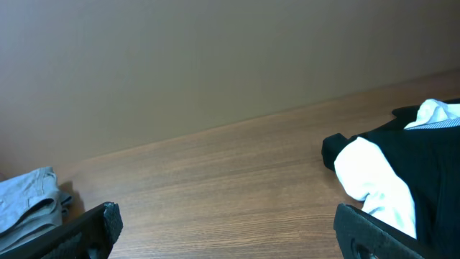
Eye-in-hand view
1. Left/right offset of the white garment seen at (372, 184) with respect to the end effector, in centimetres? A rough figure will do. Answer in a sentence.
The horizontal offset in the image from the tool tip to the white garment seen at (372, 184) is 18cm right.
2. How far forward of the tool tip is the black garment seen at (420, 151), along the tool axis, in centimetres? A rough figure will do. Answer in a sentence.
Only counting the approach direction, the black garment seen at (420, 151) is forward of the fingertip plane by 21cm.
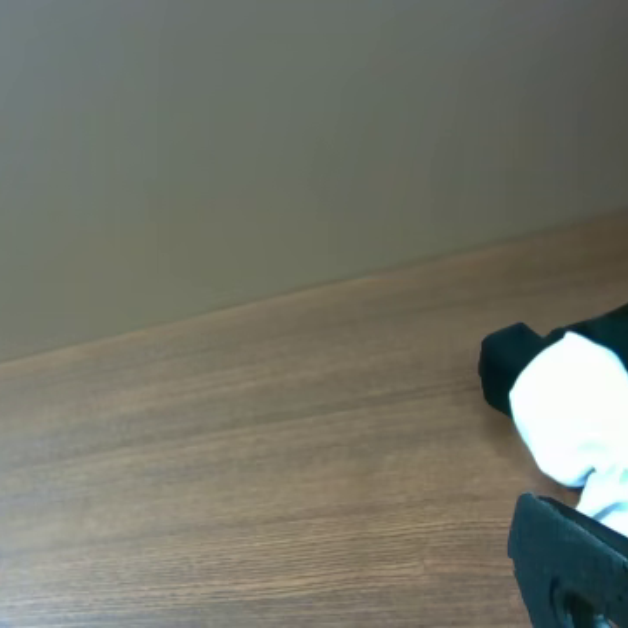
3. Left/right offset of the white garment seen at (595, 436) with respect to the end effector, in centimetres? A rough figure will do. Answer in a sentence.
The horizontal offset in the image from the tool tip to the white garment seen at (595, 436) is 18cm right.
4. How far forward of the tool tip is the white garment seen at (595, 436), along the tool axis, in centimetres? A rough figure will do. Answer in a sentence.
Only counting the approach direction, the white garment seen at (595, 436) is forward of the fingertip plane by 17cm.
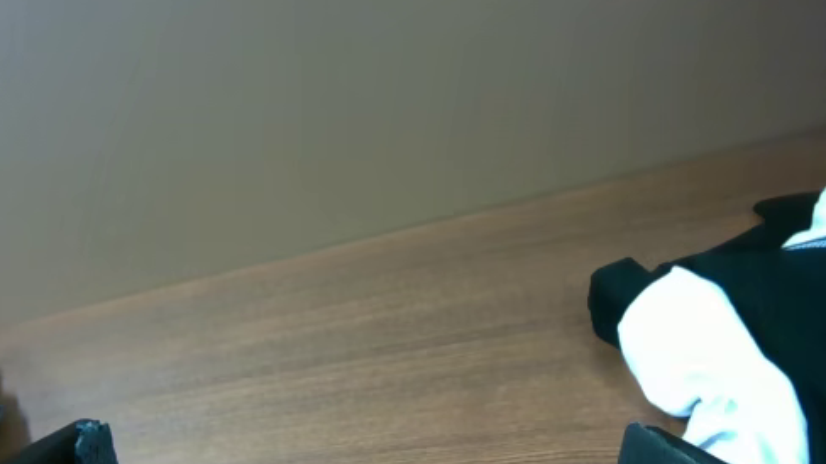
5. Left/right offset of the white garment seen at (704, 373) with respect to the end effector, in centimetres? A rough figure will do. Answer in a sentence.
The horizontal offset in the image from the tool tip to the white garment seen at (704, 373) is 18cm right.
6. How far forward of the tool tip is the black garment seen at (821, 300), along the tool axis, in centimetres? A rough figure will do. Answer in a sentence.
Only counting the approach direction, the black garment seen at (821, 300) is forward of the fingertip plane by 21cm.
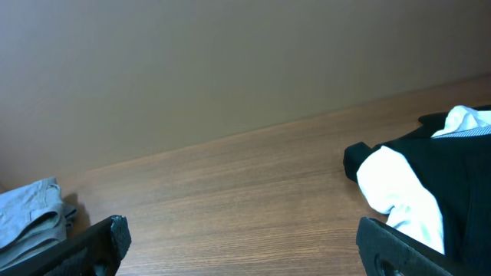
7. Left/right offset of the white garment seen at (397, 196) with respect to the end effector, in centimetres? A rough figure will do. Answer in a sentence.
The horizontal offset in the image from the tool tip to the white garment seen at (397, 196) is 18cm right.
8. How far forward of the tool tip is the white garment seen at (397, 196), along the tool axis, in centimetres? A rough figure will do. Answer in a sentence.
Only counting the approach direction, the white garment seen at (397, 196) is forward of the fingertip plane by 16cm.
